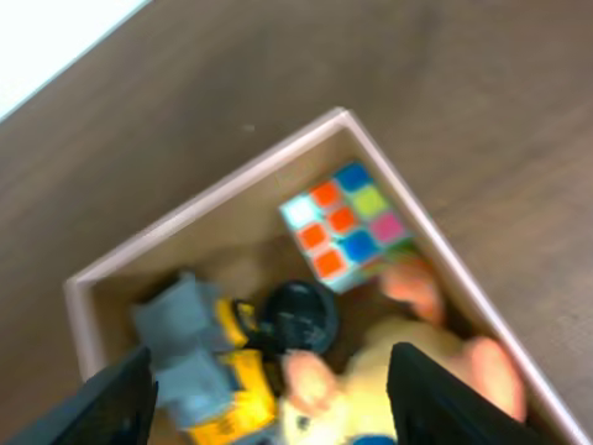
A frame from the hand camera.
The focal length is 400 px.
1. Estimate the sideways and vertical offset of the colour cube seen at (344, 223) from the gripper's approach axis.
right: 0.040 m, down: 0.031 m
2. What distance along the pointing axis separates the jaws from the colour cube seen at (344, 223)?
0.140 m
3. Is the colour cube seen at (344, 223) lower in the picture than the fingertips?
no
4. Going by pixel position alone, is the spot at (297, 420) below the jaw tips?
yes
